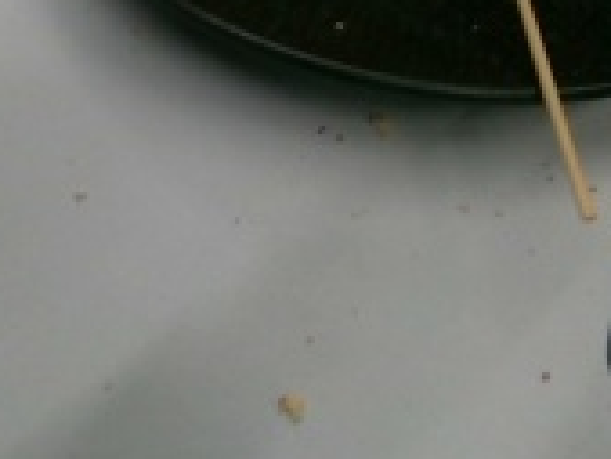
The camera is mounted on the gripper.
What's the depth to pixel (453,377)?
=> 16.0 centimetres
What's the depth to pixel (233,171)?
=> 17.5 centimetres
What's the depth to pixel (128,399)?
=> 14.6 centimetres
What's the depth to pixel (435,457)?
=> 15.2 centimetres
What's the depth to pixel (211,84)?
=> 18.7 centimetres
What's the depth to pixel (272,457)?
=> 14.6 centimetres
